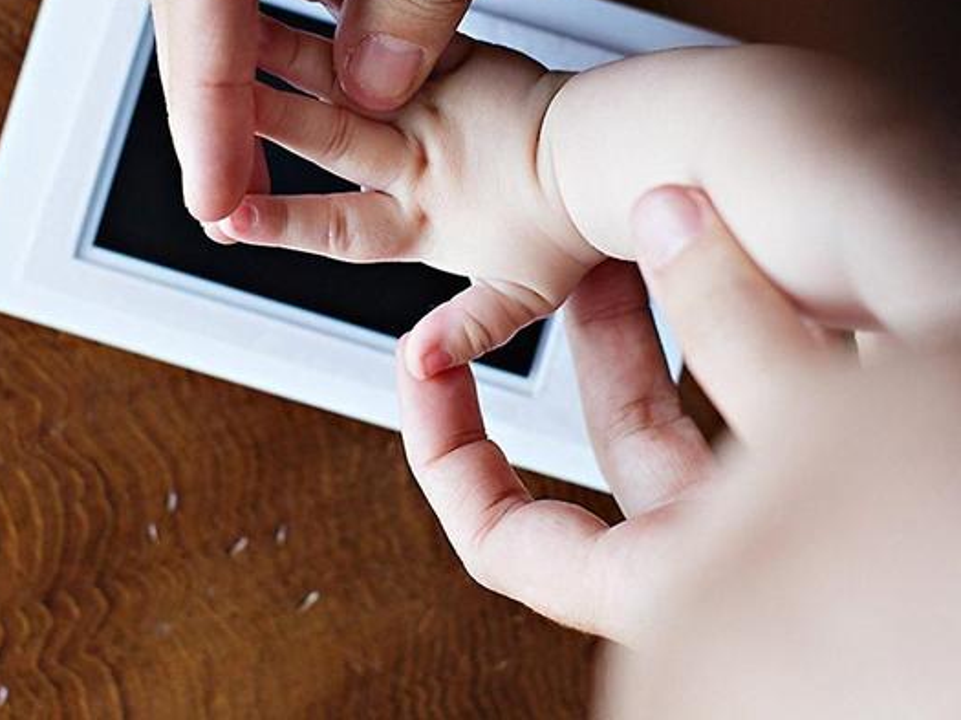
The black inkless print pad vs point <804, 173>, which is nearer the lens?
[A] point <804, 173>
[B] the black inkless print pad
A
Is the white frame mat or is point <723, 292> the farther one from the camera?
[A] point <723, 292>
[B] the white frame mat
B
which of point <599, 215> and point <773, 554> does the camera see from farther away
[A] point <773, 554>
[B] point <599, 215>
B
